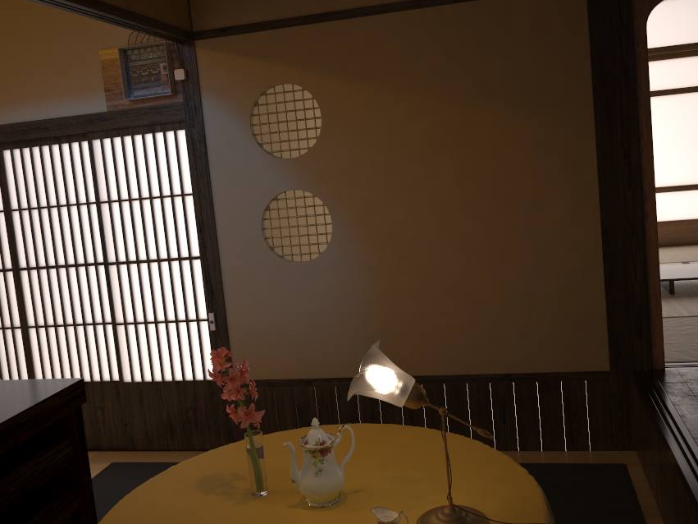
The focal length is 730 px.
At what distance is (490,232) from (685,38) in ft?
30.2

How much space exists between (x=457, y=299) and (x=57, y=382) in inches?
83.9

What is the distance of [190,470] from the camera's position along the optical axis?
251cm

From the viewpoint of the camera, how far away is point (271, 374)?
4.34 metres

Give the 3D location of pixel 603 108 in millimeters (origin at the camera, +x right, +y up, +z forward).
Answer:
(1297, 780, 3681)

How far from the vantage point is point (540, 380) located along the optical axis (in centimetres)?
398

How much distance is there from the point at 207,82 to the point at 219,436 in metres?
2.12

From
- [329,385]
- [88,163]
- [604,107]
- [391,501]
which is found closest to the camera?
[391,501]

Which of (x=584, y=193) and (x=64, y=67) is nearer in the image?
(x=584, y=193)

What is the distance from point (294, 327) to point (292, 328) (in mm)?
14

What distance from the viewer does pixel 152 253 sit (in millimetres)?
6262

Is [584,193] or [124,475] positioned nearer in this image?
[584,193]

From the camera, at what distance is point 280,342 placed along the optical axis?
429 centimetres

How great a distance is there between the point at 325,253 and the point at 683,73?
9384 millimetres

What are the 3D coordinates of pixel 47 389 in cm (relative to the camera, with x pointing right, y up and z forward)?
(-109, -46, 264)

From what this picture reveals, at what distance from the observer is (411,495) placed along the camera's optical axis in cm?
217

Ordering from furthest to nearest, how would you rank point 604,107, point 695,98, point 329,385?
point 695,98
point 329,385
point 604,107

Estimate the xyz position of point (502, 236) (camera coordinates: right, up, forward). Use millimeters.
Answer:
(824, 135, 3906)

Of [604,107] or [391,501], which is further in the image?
[604,107]

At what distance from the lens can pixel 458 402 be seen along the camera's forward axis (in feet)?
13.5

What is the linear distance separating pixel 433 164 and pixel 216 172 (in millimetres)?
1258

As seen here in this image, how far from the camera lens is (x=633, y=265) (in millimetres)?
3773

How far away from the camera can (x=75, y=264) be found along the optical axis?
4.56 metres
